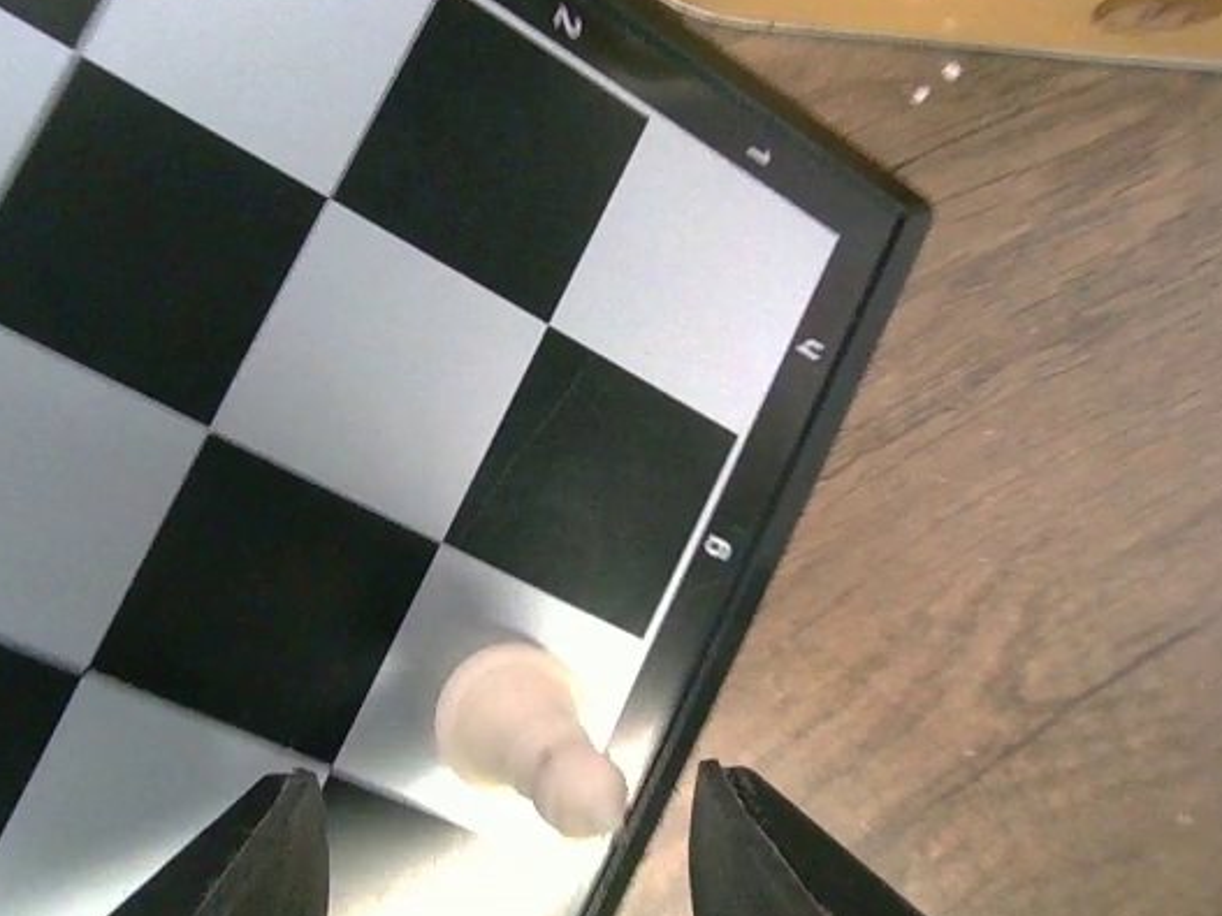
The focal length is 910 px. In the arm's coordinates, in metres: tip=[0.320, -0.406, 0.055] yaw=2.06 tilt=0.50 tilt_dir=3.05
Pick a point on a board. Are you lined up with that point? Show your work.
Board: at (277, 321)
Where the gripper would land: (503, 814)
Offset right in the image ~ -0.022 m
Offset up in the image ~ 0.055 m
Image right, in the arm's axes = (cos(yaw), sin(yaw)) = (cos(2.06), sin(2.06)) = (-0.470, 0.883)
Image up, in the arm's axes = (-sin(yaw), cos(yaw)) = (-0.883, -0.470)
Move = offset right * image right + offset up * image up = -0.022 * (-0.470, 0.883) + 0.055 * (-0.883, -0.470) = (-0.038, -0.045) m
Target = tip + move = (0.320, -0.406) + (-0.038, -0.045) = (0.282, -0.451) m
Distance to move = sqrt((-0.038)**2 + (-0.045)**2) = 0.059 m
Lined up (within 0.02 m)? 0.059 >= 0.02, so no
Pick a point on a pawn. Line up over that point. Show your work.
Pawn: at (508, 729)
Where the gripper would land: (503, 814)
Offset right in the image ~ 0.003 m
Offset up in the image ~ 0.008 m
Image right, in the arm's axes = (cos(yaw), sin(yaw)) = (cos(2.06), sin(2.06)) = (-0.470, 0.883)
Image up, in the arm's axes = (-sin(yaw), cos(yaw)) = (-0.883, -0.470)
Move = offset right * image right + offset up * image up = 0.003 * (-0.470, 0.883) + 0.008 * (-0.883, -0.470) = (-0.008, -0.001) m
Target = tip + move = (0.320, -0.406) + (-0.008, -0.001) = (0.312, -0.407) m
Distance to move = sqrt((-0.008)**2 + (-0.001)**2) = 0.008 m
Lined up to begin with (within 0.02 m)? 0.008 < 0.02, so yes
